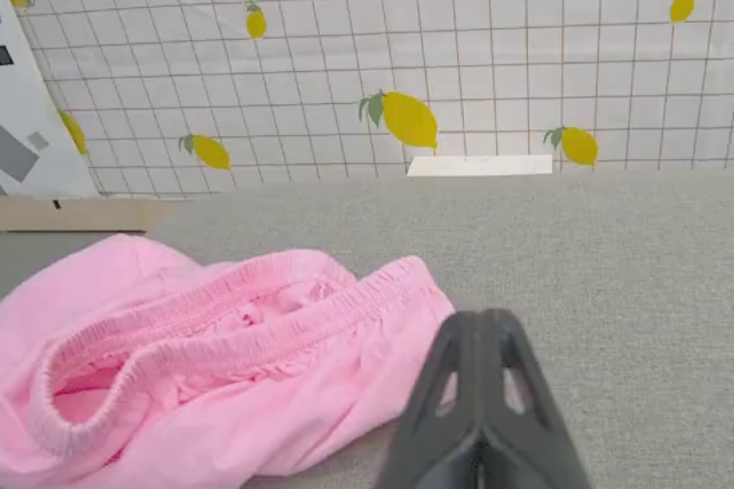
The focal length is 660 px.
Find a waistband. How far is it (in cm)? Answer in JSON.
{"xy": [349, 295], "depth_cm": 31.0}
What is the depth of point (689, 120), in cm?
96.0
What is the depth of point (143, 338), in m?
0.297
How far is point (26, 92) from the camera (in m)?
1.063
